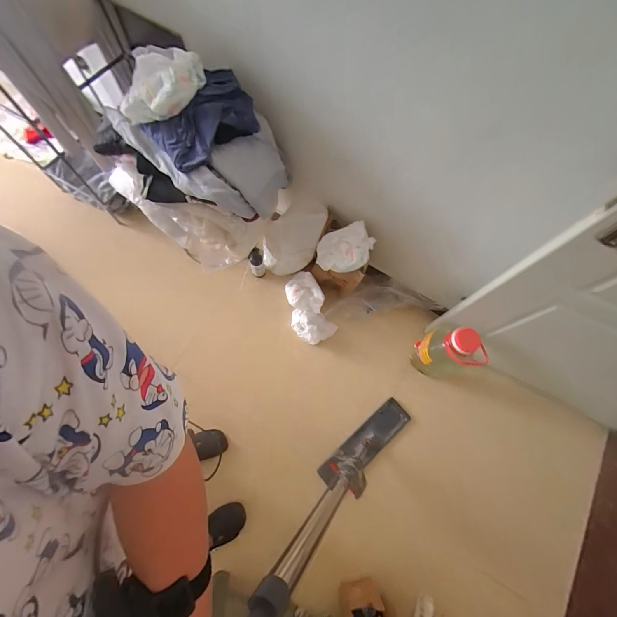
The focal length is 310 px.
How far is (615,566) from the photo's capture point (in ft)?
3.723

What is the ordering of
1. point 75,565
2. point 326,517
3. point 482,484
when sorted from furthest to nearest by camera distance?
point 482,484 → point 326,517 → point 75,565

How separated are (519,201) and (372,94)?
2.065 feet

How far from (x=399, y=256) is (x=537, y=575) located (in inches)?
48.40

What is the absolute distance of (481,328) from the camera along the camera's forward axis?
3.461ft

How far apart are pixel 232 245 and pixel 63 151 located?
79.9 cm

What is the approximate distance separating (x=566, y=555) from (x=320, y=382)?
1.029 meters

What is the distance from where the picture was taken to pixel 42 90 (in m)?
1.012

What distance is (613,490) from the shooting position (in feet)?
4.080

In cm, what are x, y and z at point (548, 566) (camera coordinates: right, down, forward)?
(82.5, 88.5, 104.8)

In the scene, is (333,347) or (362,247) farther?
(333,347)

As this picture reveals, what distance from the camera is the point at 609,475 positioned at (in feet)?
4.149

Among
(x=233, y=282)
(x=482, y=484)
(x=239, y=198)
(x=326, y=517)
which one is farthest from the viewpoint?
(x=233, y=282)

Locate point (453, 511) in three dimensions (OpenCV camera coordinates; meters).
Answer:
(0.532, 0.744, 1.120)

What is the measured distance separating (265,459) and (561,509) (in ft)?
3.544

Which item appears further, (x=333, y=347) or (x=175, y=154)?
(x=333, y=347)

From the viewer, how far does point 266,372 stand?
4.325ft

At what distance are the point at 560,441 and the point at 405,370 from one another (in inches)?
24.37

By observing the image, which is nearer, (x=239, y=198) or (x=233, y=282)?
(x=239, y=198)

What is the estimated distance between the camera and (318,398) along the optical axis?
1.252 metres

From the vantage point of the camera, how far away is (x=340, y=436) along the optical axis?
1.164 metres

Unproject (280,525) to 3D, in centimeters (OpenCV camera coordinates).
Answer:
(-9.7, 74.7, 105.1)

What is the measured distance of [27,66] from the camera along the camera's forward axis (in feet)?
3.117
